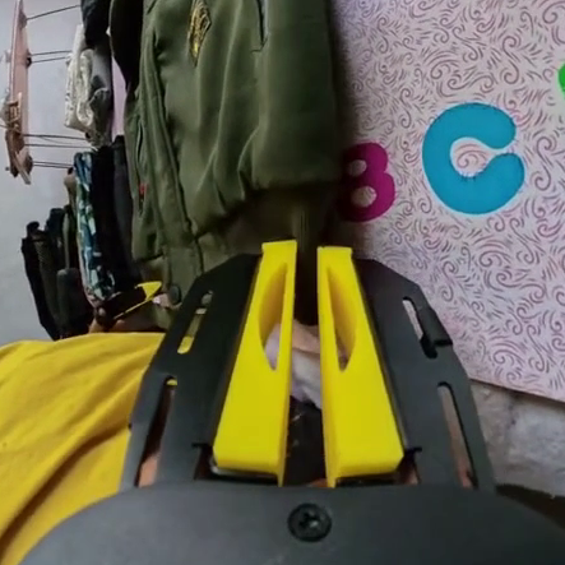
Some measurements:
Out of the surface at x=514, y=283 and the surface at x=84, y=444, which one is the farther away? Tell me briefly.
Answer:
Probably the surface at x=84, y=444.
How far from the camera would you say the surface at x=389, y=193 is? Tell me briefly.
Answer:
0.138 m or so.
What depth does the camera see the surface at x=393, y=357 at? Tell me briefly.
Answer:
Maybe 0.079 m.
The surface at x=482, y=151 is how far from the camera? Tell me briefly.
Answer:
It's roughly 0.099 m from the lens.
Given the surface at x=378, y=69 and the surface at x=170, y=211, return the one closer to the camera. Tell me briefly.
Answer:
The nearer one is the surface at x=378, y=69.
